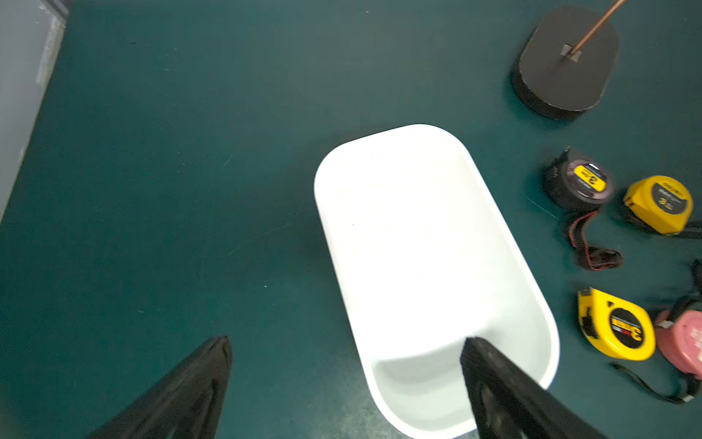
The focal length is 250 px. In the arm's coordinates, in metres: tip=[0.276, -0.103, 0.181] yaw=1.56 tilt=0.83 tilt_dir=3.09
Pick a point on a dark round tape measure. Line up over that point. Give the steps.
Dark round tape measure: pixel (578, 186)
Where the gripper would land: (341, 326)
Error right in the picture ≈ 0.269 m
Error up in the picture ≈ 0.136 m
Picture right, in the arm's axes = (cos(yaw), sin(yaw)) = (cos(1.56), sin(1.56)) = (0.011, 1.000)
Picture up, in the arm's axes = (-sin(yaw), cos(yaw)) = (-1.000, 0.011)
Move = error right × picture right + error up × picture up = 0.269 × (0.011, 1.000) + 0.136 × (-1.000, 0.011) = (-0.133, 0.270) m
Goal = tip + move = (0.276, -0.103) + (-0.133, 0.270) = (0.143, 0.167) m
Length of the move = √((-0.133)² + 0.270²) = 0.301 m
Lined up already (within 0.02 m)? 0.301 ≥ 0.02, so no
